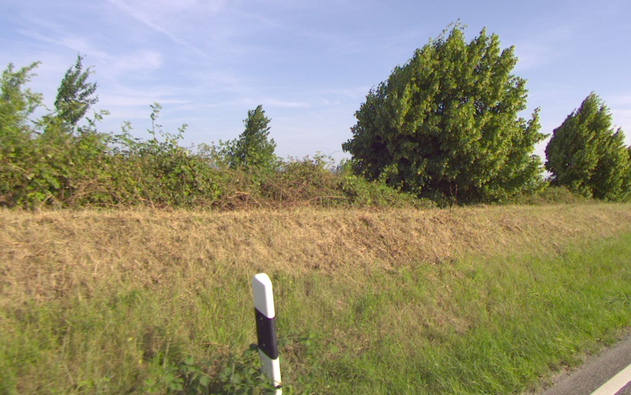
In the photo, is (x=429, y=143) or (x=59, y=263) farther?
(x=429, y=143)

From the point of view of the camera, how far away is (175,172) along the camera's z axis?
23.3 feet

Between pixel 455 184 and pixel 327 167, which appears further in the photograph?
pixel 455 184

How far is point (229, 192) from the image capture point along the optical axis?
24.5ft

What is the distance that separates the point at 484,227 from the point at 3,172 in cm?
709

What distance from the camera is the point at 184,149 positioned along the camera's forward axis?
24.1 ft

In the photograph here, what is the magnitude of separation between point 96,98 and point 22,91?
30.7 ft

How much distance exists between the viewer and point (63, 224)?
3.84 m

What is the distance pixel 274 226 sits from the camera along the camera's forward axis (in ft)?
16.8

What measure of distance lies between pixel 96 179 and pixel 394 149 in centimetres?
849

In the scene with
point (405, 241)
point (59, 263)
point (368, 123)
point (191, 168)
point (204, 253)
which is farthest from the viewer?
point (368, 123)

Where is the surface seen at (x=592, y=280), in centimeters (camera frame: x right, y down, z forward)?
(433, 126, 747)

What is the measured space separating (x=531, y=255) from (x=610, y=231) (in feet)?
16.6

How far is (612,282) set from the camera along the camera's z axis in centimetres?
759

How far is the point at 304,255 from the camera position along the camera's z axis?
4937 millimetres

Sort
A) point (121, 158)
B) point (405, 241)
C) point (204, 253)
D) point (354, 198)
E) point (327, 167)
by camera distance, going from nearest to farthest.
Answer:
1. point (204, 253)
2. point (405, 241)
3. point (121, 158)
4. point (354, 198)
5. point (327, 167)

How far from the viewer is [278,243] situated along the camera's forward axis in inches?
191

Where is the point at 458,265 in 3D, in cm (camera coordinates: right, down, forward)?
(187, 86, 617)

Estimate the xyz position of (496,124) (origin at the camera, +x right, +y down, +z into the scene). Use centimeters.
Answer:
(479, -187, 1259)

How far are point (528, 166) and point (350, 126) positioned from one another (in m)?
5.67

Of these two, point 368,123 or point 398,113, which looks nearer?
point 398,113

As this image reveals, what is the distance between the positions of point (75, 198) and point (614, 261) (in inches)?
363

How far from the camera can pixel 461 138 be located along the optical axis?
12213mm
